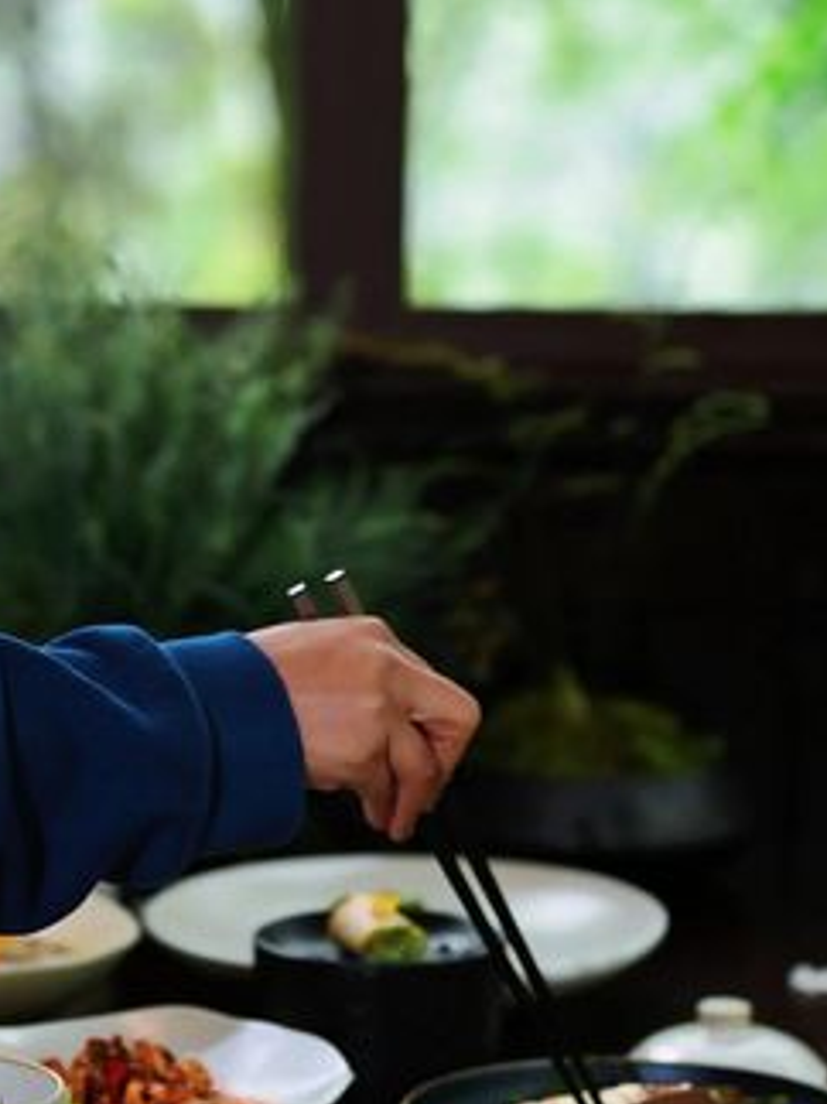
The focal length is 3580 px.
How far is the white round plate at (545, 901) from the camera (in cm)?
232.0
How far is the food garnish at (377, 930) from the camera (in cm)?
205.1
